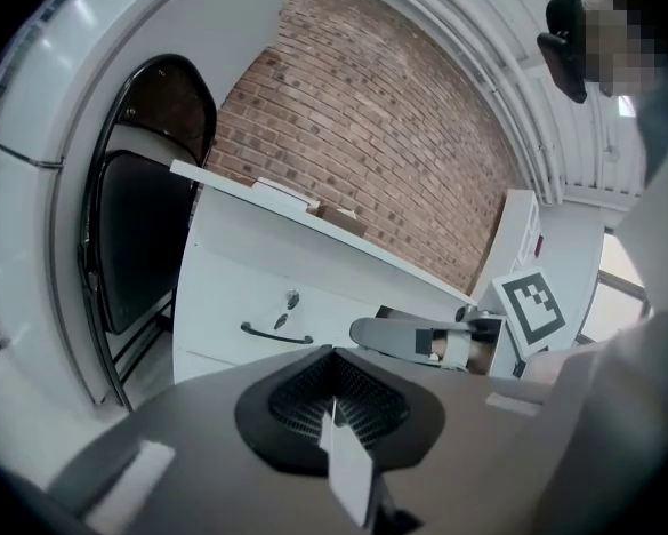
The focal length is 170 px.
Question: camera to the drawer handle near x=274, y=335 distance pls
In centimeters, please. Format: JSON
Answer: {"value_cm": 25.6}

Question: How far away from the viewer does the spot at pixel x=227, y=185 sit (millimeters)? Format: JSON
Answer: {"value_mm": 142}

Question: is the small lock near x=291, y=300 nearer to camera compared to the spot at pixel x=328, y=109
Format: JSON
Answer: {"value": true}

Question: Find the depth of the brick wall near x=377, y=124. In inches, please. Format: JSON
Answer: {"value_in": 28.9}

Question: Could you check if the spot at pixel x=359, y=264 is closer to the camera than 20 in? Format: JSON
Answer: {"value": true}

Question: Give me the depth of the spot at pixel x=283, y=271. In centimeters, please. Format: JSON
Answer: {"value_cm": 24.2}

